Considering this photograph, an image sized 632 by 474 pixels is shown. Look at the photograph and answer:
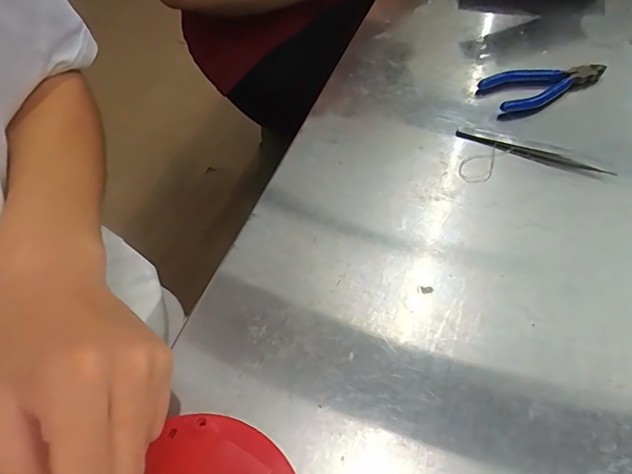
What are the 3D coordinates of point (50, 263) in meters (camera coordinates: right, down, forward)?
(-0.129, 0.013, 0.223)

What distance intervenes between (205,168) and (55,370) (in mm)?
1257

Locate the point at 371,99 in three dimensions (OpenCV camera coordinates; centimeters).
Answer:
(5.3, -13.1, 43.6)

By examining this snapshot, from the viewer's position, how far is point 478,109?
1.407 feet

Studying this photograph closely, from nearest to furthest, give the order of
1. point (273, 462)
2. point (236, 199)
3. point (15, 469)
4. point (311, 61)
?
point (15, 469) < point (273, 462) < point (311, 61) < point (236, 199)

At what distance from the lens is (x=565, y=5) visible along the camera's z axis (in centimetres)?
53.9

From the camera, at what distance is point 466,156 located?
0.39m

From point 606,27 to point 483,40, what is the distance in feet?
0.43

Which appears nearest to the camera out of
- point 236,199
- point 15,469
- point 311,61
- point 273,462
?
point 15,469

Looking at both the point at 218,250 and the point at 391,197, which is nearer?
the point at 391,197

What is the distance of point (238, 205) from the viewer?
1.30 m

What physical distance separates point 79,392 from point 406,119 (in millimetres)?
342

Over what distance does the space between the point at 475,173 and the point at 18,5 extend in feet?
1.11

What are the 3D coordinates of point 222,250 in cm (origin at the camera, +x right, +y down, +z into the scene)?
(-26.5, 3.8, 129.9)

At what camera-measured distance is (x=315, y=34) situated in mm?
640

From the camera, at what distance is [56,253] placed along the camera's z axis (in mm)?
230

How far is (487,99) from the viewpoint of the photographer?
43.7 cm

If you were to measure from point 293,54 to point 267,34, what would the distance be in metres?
0.05

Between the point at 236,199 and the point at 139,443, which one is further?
the point at 236,199

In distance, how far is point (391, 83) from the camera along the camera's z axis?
0.45 metres

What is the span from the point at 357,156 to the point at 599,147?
0.21m

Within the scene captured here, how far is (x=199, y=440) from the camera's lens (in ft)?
0.84

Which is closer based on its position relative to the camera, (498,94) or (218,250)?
(498,94)
